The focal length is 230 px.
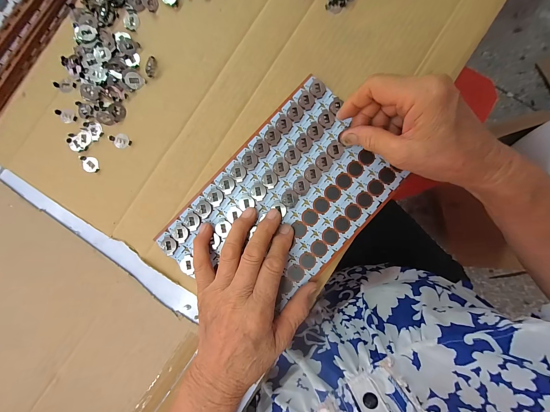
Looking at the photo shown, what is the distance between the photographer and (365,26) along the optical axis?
0.855ft

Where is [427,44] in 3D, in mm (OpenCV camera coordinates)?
(170, -181, 260)

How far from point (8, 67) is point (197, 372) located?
15.17 inches

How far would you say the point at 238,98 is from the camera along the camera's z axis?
10.28 inches

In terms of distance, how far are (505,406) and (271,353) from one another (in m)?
0.170

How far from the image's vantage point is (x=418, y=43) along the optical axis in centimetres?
26.0

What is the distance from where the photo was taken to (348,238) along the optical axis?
250 millimetres

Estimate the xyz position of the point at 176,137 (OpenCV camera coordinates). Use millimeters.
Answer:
(-110, -77, 261)

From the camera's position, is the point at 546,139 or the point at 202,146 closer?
the point at 202,146

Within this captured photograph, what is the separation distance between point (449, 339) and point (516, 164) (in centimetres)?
15.4

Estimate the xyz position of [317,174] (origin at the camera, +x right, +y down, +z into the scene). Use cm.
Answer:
(4.6, -3.4, 25.1)

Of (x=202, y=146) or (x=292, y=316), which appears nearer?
(x=292, y=316)

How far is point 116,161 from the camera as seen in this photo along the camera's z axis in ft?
0.852

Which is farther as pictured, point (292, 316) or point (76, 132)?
point (76, 132)

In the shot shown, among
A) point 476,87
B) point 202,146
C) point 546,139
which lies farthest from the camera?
point 546,139

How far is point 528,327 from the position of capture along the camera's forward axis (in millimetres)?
181

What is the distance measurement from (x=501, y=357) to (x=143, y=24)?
0.459m

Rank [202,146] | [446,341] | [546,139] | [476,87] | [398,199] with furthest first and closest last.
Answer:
1. [398,199]
2. [546,139]
3. [476,87]
4. [202,146]
5. [446,341]

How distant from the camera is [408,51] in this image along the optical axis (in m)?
0.259

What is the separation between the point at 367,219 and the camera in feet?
0.822

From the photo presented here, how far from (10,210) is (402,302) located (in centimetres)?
48.0

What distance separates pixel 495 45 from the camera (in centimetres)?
105.7

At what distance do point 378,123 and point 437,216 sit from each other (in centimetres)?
97.6
